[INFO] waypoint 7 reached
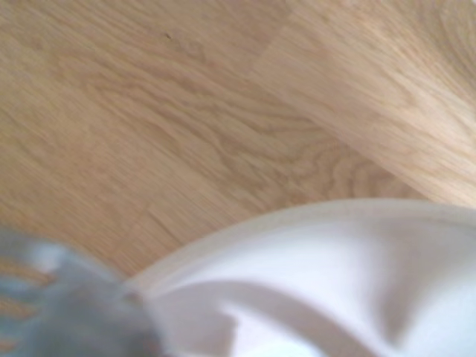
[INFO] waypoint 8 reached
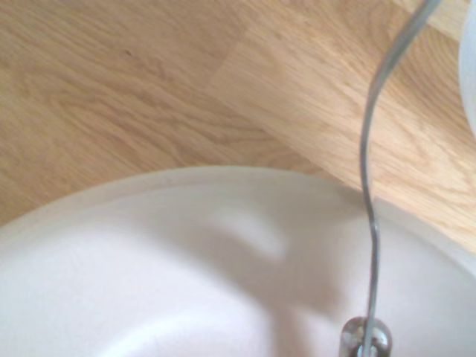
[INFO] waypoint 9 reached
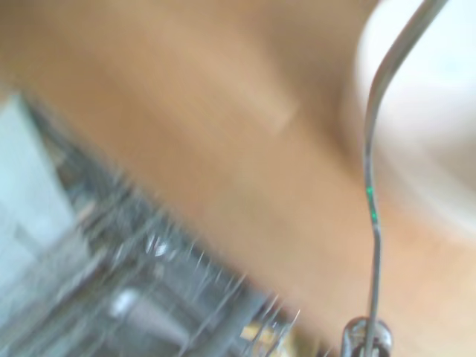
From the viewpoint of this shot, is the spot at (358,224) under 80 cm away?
yes
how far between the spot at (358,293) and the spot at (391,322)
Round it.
~4 cm
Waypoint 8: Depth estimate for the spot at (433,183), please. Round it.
It's 22 cm away.
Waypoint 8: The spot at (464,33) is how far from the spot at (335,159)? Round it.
Estimated: 9 cm.
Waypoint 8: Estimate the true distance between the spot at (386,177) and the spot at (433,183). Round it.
It's about 2 cm.
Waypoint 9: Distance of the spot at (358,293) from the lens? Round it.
About 43 cm.
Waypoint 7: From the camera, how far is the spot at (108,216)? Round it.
Roughly 20 cm.
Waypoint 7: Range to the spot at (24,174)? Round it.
Roughly 21 cm.
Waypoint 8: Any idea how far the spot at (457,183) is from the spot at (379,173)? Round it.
Around 4 cm, point to point.
